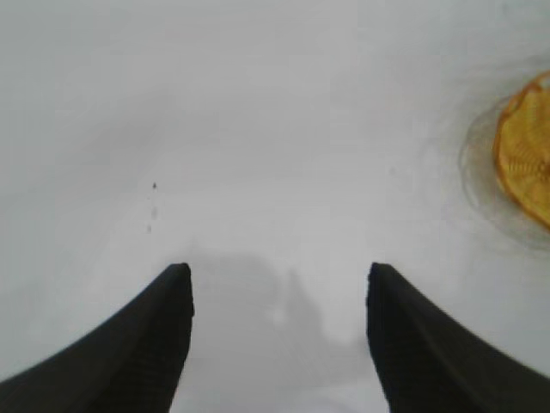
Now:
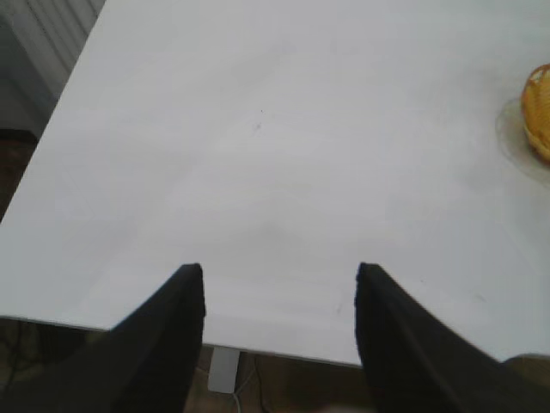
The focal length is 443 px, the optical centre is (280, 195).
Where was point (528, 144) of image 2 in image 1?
[501, 184]
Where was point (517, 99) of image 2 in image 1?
[486, 112]
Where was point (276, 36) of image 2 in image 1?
[158, 58]
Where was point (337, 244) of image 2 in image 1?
[272, 375]
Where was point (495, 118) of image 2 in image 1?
[458, 148]
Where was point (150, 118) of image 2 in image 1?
[10, 224]
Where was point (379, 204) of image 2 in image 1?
[319, 307]
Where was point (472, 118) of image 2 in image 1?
[428, 153]
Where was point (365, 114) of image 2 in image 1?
[290, 171]
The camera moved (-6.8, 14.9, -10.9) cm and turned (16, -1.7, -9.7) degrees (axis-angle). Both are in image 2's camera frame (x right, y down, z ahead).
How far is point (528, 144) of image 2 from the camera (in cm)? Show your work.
Match in image 1: (501, 184)
Lens distortion: small
Corrected for the turn = (501, 184) rotated by (-16, 1.7, 9.7) degrees = (516, 352)
Shift in y = 352 − 144 = 208 px
Pixels from centre = 352 − 195 = 157 px
Depth = (focal length × move down − pixels from centre × move ahead) / shift = (443 × 14.9 − 157 × (-10.9)) / 208 = (6600.7 − (-1711.3)) / 208 = 8312 / 208 = 40.0 cm
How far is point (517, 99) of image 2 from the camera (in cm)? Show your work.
Match in image 1: (486, 112)
Lens distortion: small
Corrected for the turn = (486, 112) rotated by (-16, 1.7, 9.7) degrees = (502, 273)
Shift in y = 273 − 99 = 174 px
Pixels from centre = 273 − 195 = 78 px
Depth = (focal length × move down − pixels from centre × move ahead) / shift = (443 × 14.9 − 78 × (-10.9)) / 174 = (6600.7 − (-850.2)) / 174 = 7450.9 / 174 = 42.8 cm
